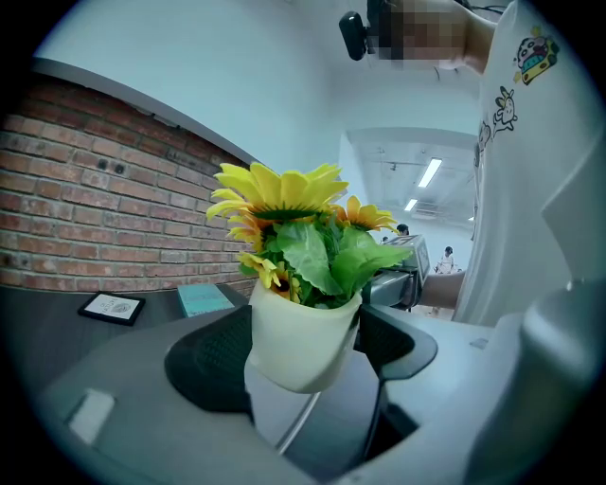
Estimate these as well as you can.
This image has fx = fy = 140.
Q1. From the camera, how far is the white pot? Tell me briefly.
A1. Somewhere near 3.3 inches.

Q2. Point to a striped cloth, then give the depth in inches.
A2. I can't see the striped cloth here.

